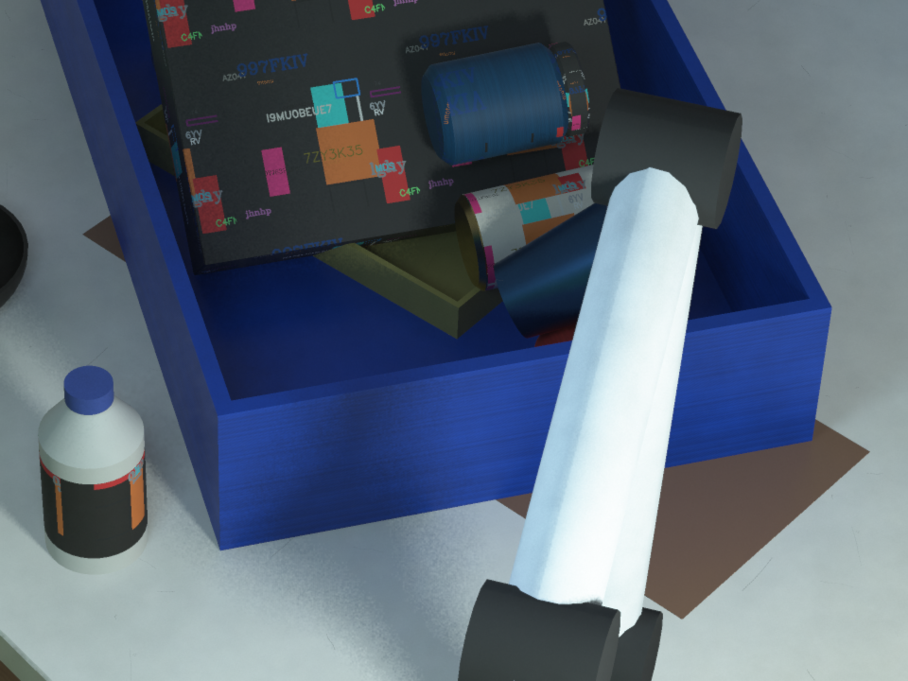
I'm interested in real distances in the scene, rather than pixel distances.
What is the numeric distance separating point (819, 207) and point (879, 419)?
0.214 meters

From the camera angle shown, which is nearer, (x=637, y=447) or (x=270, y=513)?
(x=637, y=447)

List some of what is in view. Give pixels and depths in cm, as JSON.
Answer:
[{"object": "jar", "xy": [504, 101], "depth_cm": 229.2}]

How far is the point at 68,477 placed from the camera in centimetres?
210.6

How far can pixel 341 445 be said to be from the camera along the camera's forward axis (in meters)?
2.147

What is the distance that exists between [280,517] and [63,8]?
0.483 metres

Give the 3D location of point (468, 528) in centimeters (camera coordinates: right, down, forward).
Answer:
(0.9, 12.0, 220.3)

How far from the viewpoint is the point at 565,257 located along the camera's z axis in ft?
7.207

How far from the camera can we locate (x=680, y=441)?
2234 mm

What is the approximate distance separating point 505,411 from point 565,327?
9.0cm

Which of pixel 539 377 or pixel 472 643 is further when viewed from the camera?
pixel 539 377

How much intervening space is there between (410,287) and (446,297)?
30 mm

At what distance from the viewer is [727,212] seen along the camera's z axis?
2326mm

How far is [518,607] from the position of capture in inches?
64.06

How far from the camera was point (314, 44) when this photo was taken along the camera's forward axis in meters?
2.342

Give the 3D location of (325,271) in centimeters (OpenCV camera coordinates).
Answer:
(-8.8, -4.7, 237.0)

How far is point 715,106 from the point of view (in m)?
2.330
